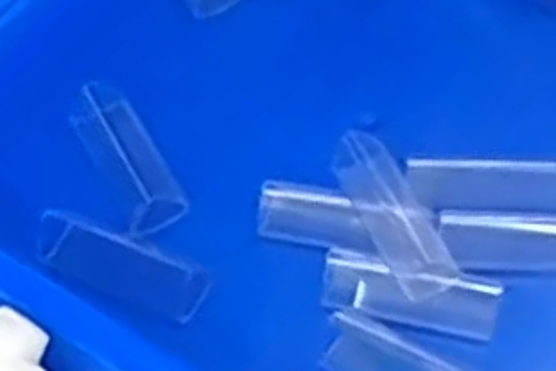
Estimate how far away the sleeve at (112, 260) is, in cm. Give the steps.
Edge pixels: (38, 234), (200, 304)
Real span ≈ 5.5 cm
Span in pixels = √((200 − 38)² + (304 − 234)²) = 176 px
Focal length ≈ 1200 px
Distance = focal length × real span ÷ span in pixels = 1200 × 5.5 ÷ 176 = 37.5 cm
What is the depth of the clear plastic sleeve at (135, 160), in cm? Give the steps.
Edge pixels: (86, 83), (164, 228)
Real span ≈ 5.3 cm
Span in pixels = √((164 − 86)² + (228 − 83)²) = 165 px
Distance = focal length × real span ÷ span in pixels = 1200 × 5.3 ÷ 165 = 38.5 cm
